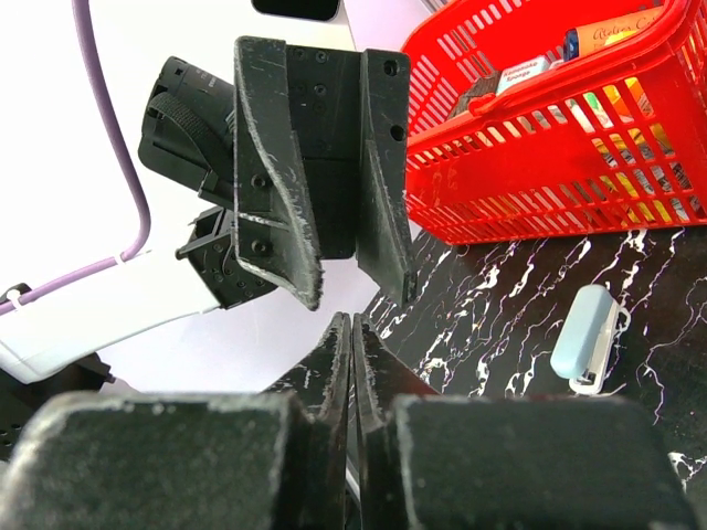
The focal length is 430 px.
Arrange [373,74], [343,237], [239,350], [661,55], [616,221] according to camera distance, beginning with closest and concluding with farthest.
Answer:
1. [373,74]
2. [343,237]
3. [661,55]
4. [616,221]
5. [239,350]

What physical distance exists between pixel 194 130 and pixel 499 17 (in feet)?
1.767

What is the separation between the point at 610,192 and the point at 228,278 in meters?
0.371

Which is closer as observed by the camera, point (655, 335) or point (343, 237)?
point (343, 237)

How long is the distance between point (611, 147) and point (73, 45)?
2.162 ft

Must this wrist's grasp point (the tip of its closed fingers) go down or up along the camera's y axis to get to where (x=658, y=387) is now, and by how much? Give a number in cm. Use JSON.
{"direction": "down", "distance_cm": 8.3}

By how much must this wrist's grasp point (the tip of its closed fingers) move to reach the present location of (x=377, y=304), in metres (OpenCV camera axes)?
(0.037, 0.044, 0.644)

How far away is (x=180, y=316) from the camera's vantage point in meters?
0.333

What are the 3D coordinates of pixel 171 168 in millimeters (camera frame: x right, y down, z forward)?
(-119, -65, 275)

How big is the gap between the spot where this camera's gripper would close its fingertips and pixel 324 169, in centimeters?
9.3

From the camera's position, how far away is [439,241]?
0.757 metres

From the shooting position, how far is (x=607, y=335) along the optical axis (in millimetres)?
419

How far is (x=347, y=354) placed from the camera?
0.106 metres

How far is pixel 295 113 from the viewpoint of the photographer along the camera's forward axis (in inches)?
7.95

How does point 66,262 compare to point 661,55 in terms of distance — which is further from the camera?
point 66,262

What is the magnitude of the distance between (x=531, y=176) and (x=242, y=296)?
0.323 meters

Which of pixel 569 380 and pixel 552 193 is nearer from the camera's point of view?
pixel 569 380

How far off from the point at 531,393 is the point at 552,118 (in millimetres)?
279

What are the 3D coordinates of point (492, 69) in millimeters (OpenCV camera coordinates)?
(214, -320, 684)

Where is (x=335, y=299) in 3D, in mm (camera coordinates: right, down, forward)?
(-43, 57, 823)

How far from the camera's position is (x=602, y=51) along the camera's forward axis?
0.958 feet

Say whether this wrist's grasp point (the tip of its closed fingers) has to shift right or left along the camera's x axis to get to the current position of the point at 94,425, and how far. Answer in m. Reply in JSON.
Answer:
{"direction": "left", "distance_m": 0.018}

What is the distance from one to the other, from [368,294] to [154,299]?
538 mm

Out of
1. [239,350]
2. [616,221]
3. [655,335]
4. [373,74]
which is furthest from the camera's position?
[239,350]

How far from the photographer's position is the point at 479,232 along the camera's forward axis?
0.618 meters

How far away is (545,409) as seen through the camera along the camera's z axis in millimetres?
34

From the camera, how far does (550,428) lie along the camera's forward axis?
1.28 inches
